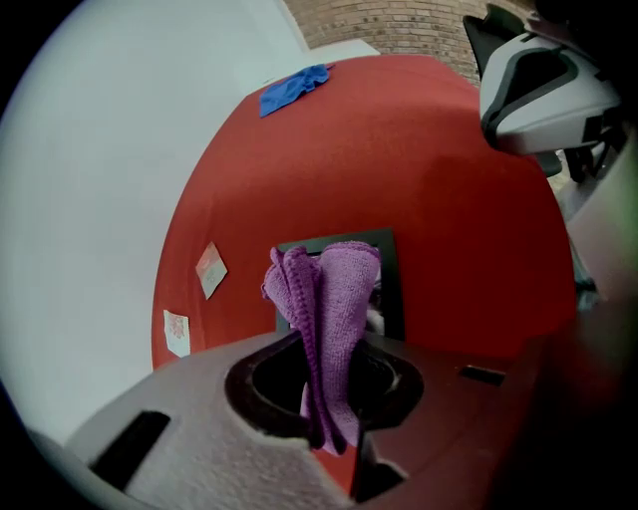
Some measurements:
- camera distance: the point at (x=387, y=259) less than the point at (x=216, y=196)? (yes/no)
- yes
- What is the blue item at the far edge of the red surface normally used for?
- It looks like a cloth, which is normally used for wiping or cleaning.
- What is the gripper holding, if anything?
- A purple cloth
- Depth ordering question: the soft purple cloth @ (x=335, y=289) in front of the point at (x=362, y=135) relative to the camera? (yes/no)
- yes
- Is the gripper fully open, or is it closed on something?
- It is closed on something.
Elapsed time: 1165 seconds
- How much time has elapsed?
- 1165 seconds
